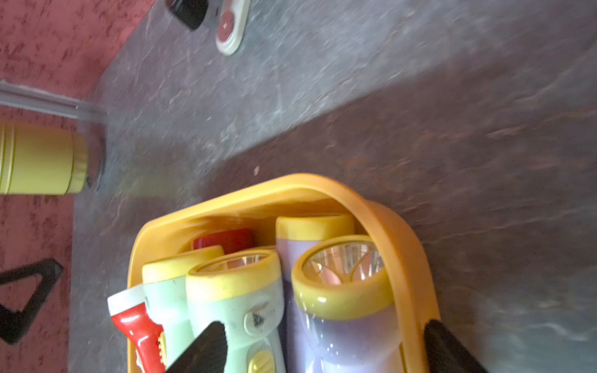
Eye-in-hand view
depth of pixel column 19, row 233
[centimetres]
65.5 cm or so.
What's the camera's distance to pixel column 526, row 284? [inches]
4.3 in.
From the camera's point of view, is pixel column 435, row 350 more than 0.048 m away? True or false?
true
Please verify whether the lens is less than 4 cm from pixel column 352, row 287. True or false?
false
